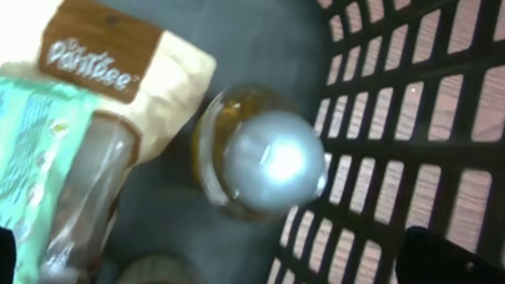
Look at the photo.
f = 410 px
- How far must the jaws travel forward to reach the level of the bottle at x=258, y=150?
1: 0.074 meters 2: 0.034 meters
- 2
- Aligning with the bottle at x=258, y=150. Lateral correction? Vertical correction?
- Right: 0.019 meters, then up: 0.004 meters.
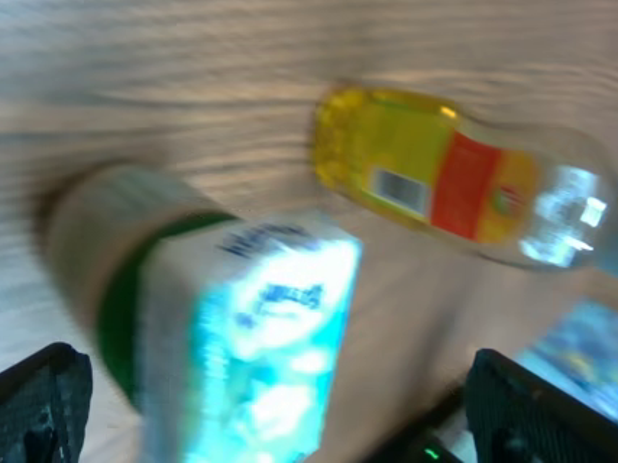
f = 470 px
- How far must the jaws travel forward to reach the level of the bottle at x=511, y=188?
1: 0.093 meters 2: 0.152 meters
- 1
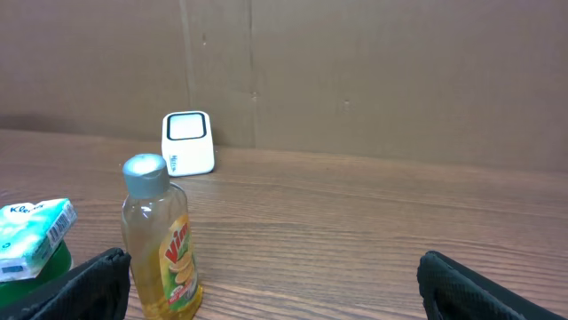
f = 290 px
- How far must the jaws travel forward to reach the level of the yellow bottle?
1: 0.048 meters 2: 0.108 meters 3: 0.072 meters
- 2
